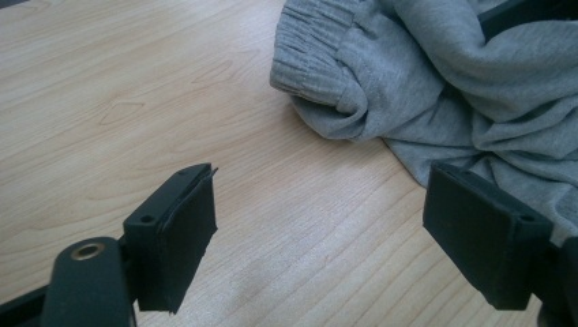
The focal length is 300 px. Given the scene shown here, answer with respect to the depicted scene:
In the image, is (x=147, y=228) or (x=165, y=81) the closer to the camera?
(x=147, y=228)

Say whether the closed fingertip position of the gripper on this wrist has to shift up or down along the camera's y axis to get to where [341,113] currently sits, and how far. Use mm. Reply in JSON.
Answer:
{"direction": "up", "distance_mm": 36}

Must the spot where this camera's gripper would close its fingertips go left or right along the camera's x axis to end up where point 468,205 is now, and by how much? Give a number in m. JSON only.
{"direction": "right", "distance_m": 0.039}

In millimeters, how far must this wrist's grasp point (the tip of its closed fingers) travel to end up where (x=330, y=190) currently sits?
65

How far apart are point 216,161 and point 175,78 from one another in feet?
0.278

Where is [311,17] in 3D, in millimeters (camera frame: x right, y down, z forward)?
(13, -86, 173)

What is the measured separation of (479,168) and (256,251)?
14.6cm

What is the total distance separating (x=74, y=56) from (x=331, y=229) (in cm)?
24.2

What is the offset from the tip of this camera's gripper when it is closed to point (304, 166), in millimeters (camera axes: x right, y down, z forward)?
(0, -5, 71)

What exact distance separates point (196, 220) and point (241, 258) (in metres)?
0.077

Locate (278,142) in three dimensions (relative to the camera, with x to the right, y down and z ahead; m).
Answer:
(-0.007, -0.014, 0.194)

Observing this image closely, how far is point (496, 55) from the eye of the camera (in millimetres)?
146

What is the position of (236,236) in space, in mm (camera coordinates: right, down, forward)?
(-29, 40, 161)

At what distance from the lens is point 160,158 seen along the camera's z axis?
186 mm

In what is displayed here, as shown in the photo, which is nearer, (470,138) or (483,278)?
(483,278)

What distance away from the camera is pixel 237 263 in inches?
6.03

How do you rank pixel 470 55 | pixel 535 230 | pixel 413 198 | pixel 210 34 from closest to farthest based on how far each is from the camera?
pixel 535 230 < pixel 470 55 < pixel 413 198 < pixel 210 34

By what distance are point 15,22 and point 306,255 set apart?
316 millimetres

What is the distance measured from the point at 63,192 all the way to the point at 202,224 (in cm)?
13.5

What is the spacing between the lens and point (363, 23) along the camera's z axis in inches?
7.01

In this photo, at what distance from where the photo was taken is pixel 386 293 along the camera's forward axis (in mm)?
147

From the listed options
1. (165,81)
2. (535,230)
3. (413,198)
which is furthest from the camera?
(165,81)

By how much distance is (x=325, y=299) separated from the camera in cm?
14.5

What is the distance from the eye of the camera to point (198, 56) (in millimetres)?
237

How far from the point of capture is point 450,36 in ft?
0.510

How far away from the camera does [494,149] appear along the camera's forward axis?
175 millimetres

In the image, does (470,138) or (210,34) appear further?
(210,34)
